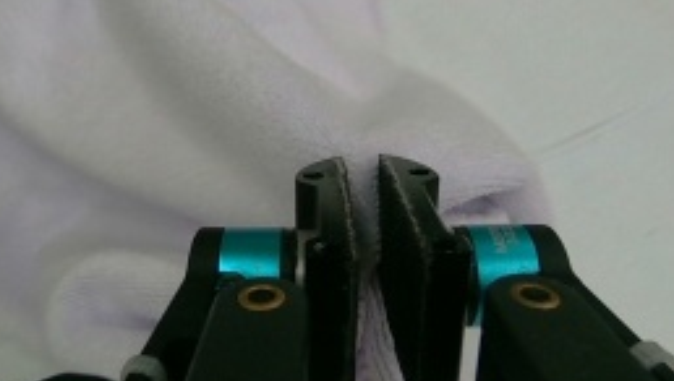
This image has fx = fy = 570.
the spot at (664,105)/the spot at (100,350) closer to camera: the spot at (100,350)
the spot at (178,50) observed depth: 0.175 m
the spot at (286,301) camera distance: 0.070 m
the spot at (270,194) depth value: 0.163 m
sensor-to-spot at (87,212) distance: 0.202 m
